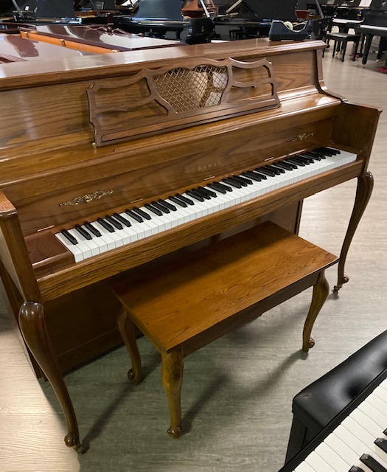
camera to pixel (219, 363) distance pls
Around 2.566m.
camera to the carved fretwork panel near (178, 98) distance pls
Around 2.239m.
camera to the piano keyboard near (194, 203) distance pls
Around 2.197m.
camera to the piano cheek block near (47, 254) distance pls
Around 1.904m.
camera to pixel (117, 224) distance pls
Around 2.049m.
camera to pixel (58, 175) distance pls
Around 1.924m.
